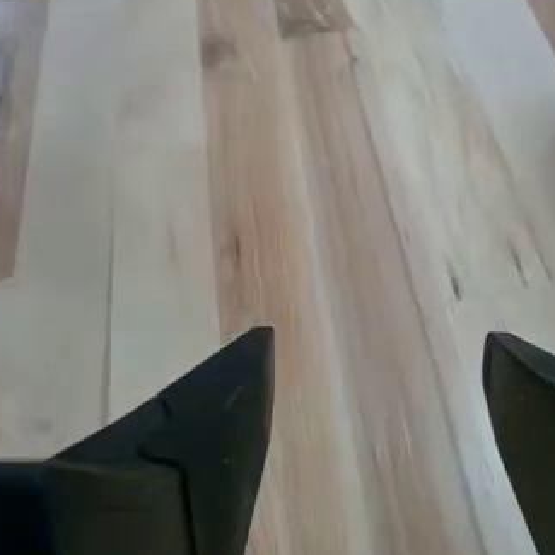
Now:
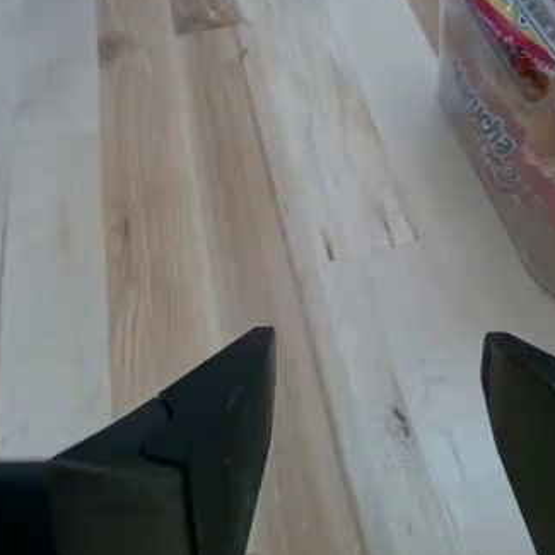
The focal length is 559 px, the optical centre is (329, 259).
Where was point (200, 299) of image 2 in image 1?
[318, 332]
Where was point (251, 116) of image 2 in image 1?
[365, 132]
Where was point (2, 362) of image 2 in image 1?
[114, 387]
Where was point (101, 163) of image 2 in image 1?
[209, 176]
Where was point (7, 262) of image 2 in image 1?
[116, 279]
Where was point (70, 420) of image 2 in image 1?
hidden
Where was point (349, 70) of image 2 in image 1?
[468, 84]
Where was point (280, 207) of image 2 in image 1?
[400, 234]
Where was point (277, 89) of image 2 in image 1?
[392, 102]
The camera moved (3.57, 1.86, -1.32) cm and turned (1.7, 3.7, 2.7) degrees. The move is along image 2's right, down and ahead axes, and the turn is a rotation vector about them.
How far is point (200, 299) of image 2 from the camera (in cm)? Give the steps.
In image 1: (318, 332)
Lens distortion: small
Corrected for the turn = (318, 332) rotated by (-1.7, -3.7, -2.7) degrees = (286, 350)
Shift in x = 286 − 200 = 86 px
Pixels from centre = 286 − 329 = -43 px
Depth = (focal length × move right − pixels from centre × move ahead) ÷ shift = (559 × 3.57 − (-43) × (-1.32)) ÷ 86 = (1995.63 − 56.76) ÷ 86 = 1938.87 ÷ 86 = 22.5 cm
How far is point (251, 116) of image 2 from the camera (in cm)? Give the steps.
In image 1: (365, 132)
Lens distortion: small
Corrected for the turn = (365, 132) rotated by (-1.7, -3.7, -2.7) degrees = (323, 149)
Shift in x = 323 − 251 = 72 px
Pixels from centre = 323 − 329 = -6 px
Depth = (focal length × move right − pixels from centre × move ahead) ÷ shift = (559 × 3.57 − (-6) × (-1.32)) ÷ 72 = (1995.63 − 7.92) ÷ 72 = 1987.71 ÷ 72 = 27.6 cm
